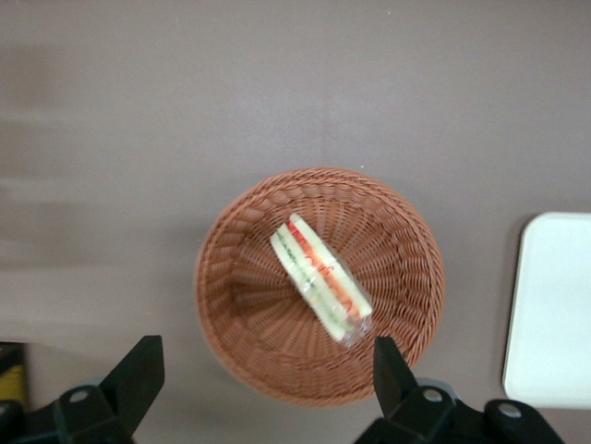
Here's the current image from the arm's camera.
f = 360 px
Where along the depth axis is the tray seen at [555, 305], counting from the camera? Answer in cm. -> 47.4 centimeters
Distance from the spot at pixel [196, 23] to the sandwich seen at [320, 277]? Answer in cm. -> 33.3 centimeters
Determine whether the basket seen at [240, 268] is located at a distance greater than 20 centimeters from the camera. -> yes
